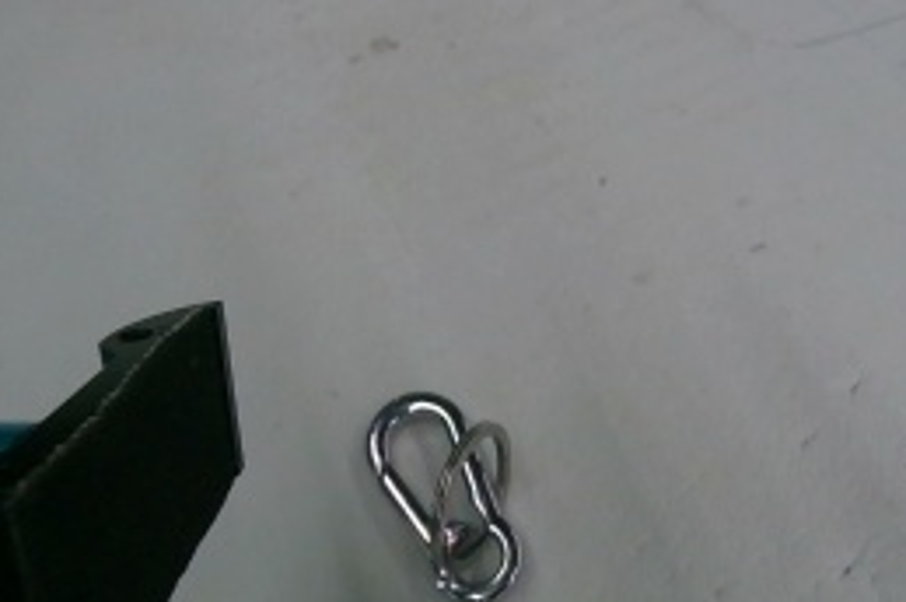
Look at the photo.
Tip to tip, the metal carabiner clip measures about 5 centimeters.
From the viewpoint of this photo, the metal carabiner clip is 16 centimeters away.
